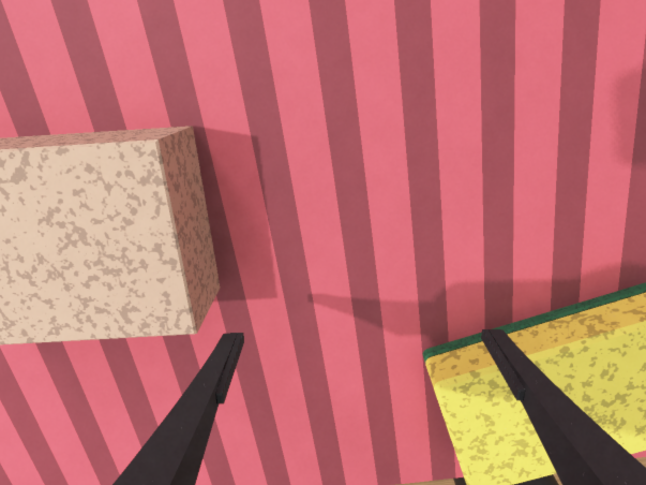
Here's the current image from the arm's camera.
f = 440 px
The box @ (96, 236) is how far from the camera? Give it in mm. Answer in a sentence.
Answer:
Its depth is about 152 millimeters.
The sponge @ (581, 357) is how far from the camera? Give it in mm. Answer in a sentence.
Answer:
Its depth is about 184 millimeters.
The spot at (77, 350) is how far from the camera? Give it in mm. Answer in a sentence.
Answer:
Its depth is about 217 millimeters.
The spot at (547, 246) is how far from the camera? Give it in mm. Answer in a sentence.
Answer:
Its depth is about 195 millimeters.
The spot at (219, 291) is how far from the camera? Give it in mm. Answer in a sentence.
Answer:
Its depth is about 204 millimeters.
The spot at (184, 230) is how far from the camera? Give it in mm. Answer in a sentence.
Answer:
Its depth is about 160 millimeters.
